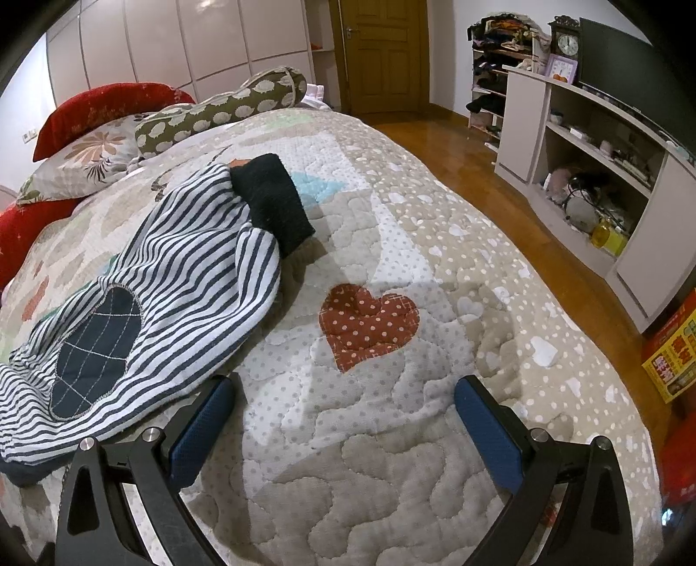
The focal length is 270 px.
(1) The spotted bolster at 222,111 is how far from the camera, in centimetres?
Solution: 42.4 centimetres
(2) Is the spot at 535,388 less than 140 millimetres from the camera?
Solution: yep
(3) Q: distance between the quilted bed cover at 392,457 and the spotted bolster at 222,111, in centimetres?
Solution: 63.6 centimetres
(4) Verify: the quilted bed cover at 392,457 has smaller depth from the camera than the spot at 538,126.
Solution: yep
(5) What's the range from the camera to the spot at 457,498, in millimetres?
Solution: 68 millimetres
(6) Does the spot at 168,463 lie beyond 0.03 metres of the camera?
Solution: yep
